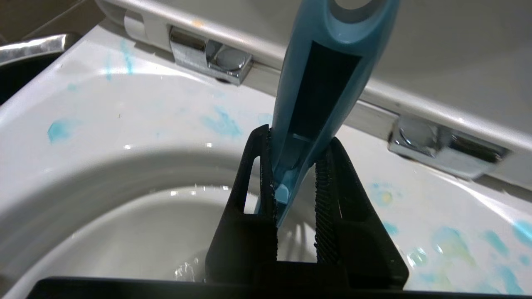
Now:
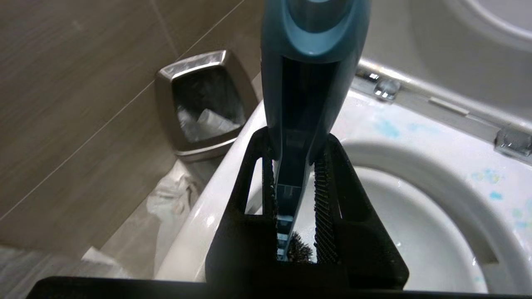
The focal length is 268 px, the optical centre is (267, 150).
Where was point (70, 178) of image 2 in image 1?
out of view
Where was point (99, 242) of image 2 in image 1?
out of view
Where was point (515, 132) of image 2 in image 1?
[413, 119]
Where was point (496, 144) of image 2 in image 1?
[390, 142]
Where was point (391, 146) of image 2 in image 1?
[229, 153]
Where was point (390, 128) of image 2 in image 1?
[231, 124]
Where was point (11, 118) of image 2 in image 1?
out of view
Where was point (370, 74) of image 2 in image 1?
[193, 37]
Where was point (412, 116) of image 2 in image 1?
[269, 104]
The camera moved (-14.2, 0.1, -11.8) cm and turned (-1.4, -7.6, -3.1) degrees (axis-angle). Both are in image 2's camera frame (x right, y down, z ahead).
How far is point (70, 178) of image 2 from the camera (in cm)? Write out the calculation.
In image 1: out of view, so can't triangulate
Estimated depth ~ 50.0 cm
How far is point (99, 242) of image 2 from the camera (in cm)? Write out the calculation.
In image 1: out of view, so can't triangulate
Estimated depth ~ 63.3 cm
